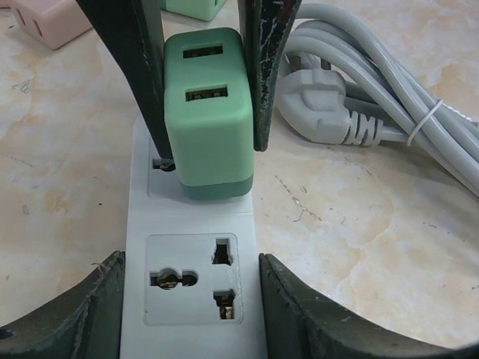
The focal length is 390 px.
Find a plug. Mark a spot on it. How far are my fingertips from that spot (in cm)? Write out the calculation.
Where the fingertips would meet: pixel (194, 263), depth: about 14.9 cm
Plug: pixel (208, 93), depth: about 11.4 cm
Forward = object depth - fingertip depth = 11.4 - 14.9 = -3.5 cm
Right of the fingertips: about 0.4 cm
Down from the fingertips: about -5.5 cm
Distance = sqrt(forward^2 + right^2 + down^2) = sqrt((-3.5)^2 + 0.4^2 + (-5.5)^2) = 6.5 cm
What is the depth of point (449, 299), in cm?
16.4
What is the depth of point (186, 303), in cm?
13.0
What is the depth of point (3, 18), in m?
0.262
